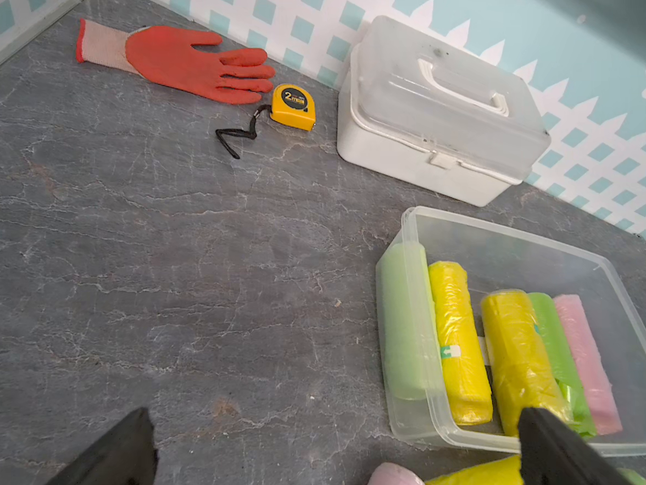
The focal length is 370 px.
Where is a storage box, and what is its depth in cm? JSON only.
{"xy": [439, 119], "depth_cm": 43.8}
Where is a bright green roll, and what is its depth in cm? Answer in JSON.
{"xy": [549, 325], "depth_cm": 41.9}
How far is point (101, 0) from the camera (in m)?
0.48
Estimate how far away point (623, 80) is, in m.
0.55
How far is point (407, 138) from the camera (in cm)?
45.5
